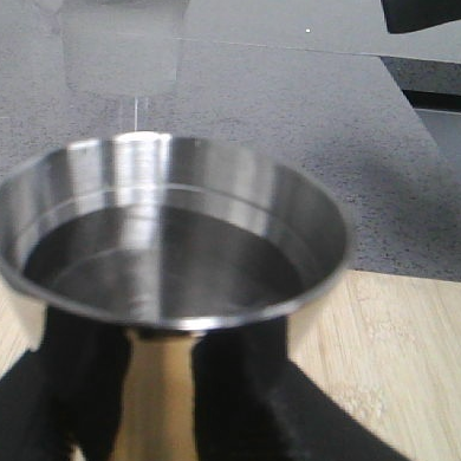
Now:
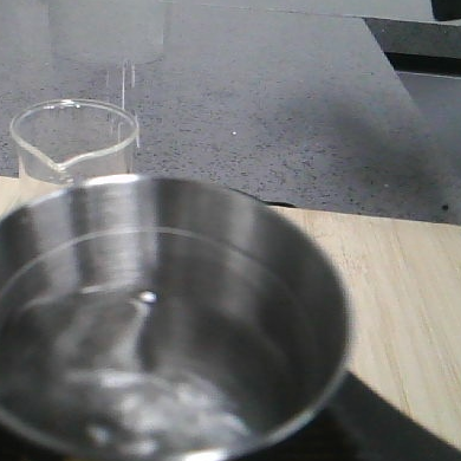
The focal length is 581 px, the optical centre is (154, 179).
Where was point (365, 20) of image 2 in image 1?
[382, 59]
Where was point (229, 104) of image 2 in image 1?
[256, 150]
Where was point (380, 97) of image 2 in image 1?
[404, 142]
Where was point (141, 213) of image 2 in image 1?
moved
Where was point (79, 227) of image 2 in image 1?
moved
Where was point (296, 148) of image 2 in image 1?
hidden
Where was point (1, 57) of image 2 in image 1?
[26, 99]
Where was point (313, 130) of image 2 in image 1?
[341, 178]
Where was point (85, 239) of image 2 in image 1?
moved
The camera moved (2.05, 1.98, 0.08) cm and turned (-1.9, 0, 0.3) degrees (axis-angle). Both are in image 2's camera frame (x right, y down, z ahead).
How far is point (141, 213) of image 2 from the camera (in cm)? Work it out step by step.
Same point in image 1: it moved, so can't triangulate
Depth ≈ 11.6 cm
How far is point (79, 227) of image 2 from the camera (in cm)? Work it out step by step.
Same point in image 1: it moved, so can't triangulate
Depth ≈ 11.3 cm
